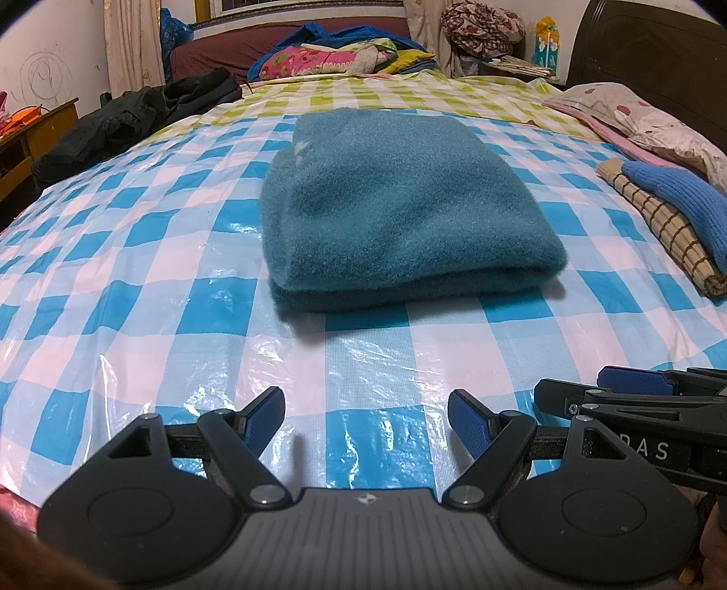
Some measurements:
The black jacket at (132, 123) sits 58 centimeters from the camera.
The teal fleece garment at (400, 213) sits 22 centimeters from the camera.
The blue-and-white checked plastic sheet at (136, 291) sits 24 centimeters from the camera.
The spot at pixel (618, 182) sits 38 centimeters from the camera.
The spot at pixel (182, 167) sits 42 centimeters from the camera.
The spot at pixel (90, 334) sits 21 centimeters from the camera.
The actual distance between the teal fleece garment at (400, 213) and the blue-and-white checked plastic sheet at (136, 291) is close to 22 centimeters.
